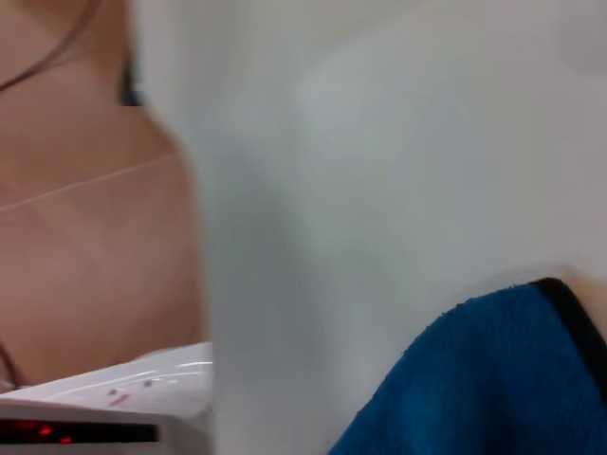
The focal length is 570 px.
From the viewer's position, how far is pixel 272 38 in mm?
286

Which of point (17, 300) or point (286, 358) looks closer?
point (286, 358)

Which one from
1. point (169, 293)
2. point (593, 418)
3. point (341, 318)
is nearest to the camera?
point (593, 418)

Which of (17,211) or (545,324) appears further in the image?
(17,211)

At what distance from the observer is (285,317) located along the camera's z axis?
0.25 metres

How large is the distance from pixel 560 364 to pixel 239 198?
0.15m

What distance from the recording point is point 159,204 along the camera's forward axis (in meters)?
1.04

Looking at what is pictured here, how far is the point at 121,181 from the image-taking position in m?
1.08

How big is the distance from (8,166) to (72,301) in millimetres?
308

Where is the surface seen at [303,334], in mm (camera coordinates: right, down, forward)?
(-3, 46, 250)

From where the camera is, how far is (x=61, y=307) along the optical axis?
1070 mm

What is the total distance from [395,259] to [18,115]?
3.696 feet

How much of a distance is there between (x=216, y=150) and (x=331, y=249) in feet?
0.27

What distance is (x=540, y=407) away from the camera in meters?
0.18

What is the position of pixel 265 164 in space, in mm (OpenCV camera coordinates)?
(-21, -31, 274)

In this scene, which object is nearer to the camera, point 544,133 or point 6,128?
point 544,133

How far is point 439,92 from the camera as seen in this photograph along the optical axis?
9.32 inches

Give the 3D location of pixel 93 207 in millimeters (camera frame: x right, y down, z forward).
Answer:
(-407, -41, 1086)

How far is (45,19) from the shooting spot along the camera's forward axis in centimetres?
117.0

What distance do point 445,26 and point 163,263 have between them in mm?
851

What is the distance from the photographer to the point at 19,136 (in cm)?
113.8

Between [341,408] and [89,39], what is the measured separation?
1.09 meters

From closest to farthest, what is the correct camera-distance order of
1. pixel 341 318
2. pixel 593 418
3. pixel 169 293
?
pixel 593 418 < pixel 341 318 < pixel 169 293
